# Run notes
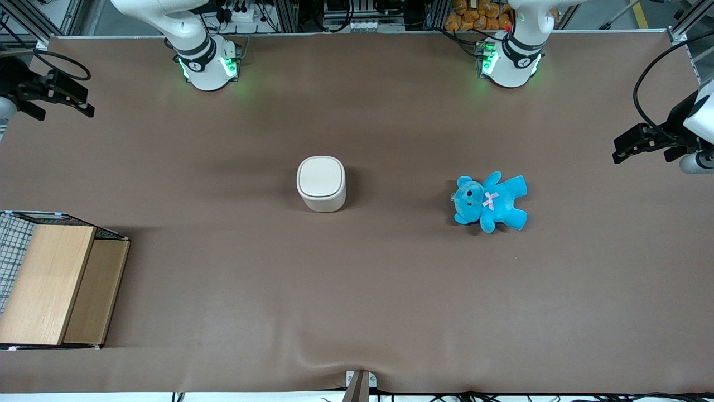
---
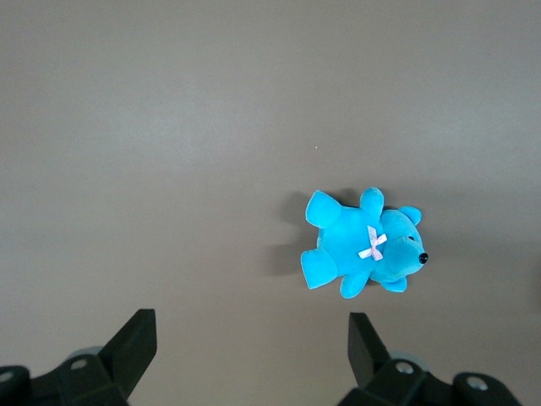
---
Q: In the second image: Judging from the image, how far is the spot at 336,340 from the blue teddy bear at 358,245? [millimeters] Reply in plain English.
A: They're about 202mm apart.
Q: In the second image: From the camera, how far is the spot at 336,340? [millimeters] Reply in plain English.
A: Around 596mm.
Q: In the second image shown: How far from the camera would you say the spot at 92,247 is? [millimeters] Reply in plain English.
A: Somewhere near 572mm.
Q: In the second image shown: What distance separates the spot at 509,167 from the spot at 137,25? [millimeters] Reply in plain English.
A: approx 630mm
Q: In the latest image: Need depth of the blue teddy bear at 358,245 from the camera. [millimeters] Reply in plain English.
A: The camera is 511mm from the blue teddy bear at 358,245.
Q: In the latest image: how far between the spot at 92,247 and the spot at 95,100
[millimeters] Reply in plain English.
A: Best guess: 250mm.
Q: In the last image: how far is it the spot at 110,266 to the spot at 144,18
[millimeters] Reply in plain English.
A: Close to 413mm.
